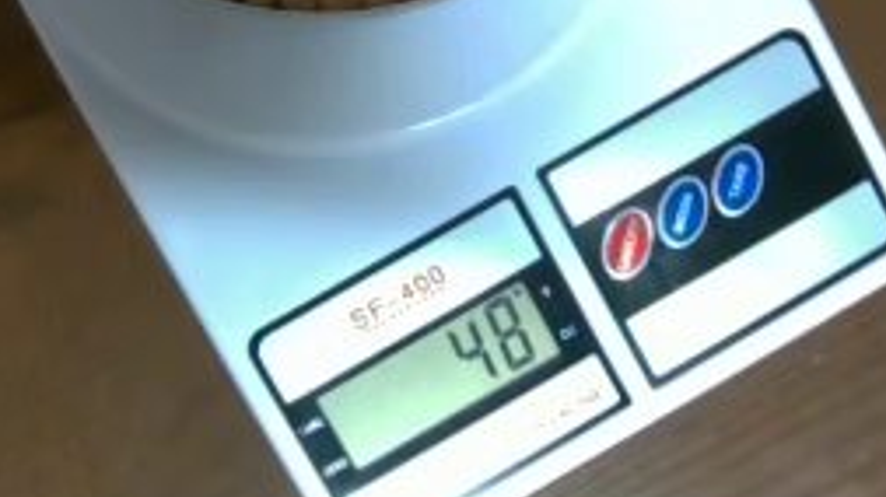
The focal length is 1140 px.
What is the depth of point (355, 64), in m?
0.211
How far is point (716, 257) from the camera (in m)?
0.254
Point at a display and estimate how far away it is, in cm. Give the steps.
Position in the image: (467, 358)
Edge pixels: (338, 433), (541, 316)
Apparent size = sqrt((541 - 338)^2 + (433 - 316)^2) = 234 px
Physical size ≈ 5.1 cm
Depth = focal length * physical size / apparent size = 1140 * 5.1 / 234 = 24.8 cm
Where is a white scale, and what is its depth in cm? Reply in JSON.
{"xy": [485, 278], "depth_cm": 24.9}
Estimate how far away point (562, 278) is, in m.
0.251
